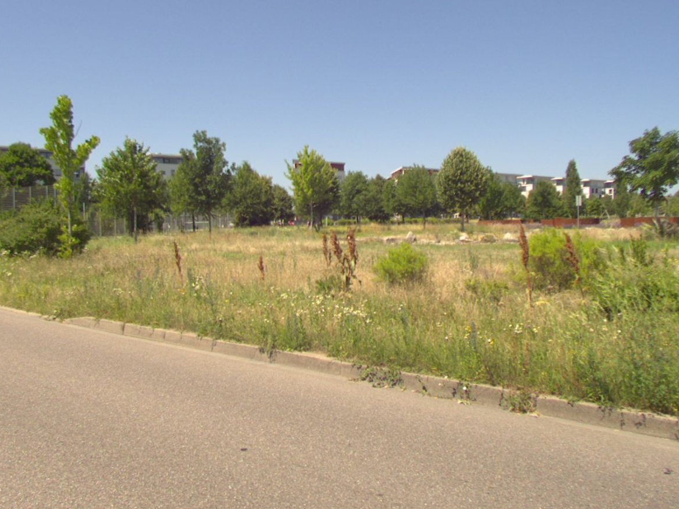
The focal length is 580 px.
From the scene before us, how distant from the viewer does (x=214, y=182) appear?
4965 cm

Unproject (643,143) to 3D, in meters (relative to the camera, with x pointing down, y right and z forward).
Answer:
(-5.54, 15.45, 30.79)

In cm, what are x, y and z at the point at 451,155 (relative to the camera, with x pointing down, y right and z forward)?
(-881, 1018, 5369)

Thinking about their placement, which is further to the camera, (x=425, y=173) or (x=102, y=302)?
(x=425, y=173)

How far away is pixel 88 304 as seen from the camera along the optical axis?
9840 millimetres

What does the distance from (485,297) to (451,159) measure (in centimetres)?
4675

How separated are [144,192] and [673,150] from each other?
26013mm

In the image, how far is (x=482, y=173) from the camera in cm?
5276

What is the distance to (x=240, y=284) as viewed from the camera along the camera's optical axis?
1098 centimetres

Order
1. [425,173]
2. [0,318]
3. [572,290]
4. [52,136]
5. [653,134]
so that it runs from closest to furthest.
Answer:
1. [572,290]
2. [0,318]
3. [52,136]
4. [653,134]
5. [425,173]

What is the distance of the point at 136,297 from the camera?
9.27m

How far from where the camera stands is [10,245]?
19282 millimetres

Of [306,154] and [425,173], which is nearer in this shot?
[306,154]

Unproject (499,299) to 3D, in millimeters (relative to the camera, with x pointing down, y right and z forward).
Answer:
(548, 2027, 7672)

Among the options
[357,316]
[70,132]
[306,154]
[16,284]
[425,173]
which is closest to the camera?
[357,316]

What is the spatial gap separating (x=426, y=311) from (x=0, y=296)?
9486mm

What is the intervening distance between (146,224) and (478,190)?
38764 mm

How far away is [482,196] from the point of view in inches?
2123

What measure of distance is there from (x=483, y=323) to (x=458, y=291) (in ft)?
7.38

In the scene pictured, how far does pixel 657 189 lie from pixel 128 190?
84.2 ft

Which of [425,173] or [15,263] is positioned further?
[425,173]

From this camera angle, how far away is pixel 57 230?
64.4 feet

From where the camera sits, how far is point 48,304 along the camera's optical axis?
34.3ft
